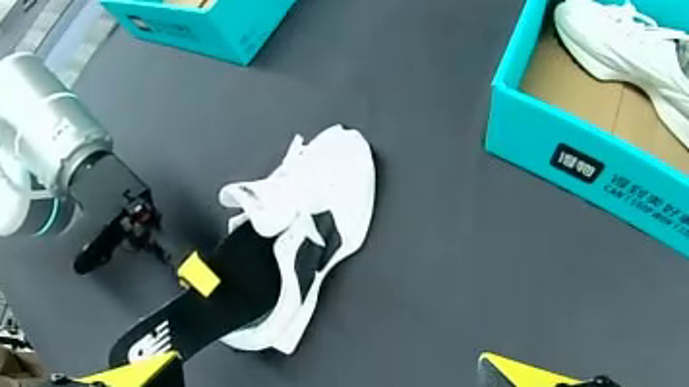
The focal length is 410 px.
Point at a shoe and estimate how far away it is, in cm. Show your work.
Location: (316, 202)
Edges: (295, 137), (301, 338)
Apparent span = √((301 - 295)² + (338 - 137)²) = 201 px
True span ≈ 23.5 cm
Distance = focal length × true span / apparent span = 410 × 23.5 / 201 = 47.9 cm
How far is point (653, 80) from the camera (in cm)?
37.7
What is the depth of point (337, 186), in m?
0.462
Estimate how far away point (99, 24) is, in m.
0.853
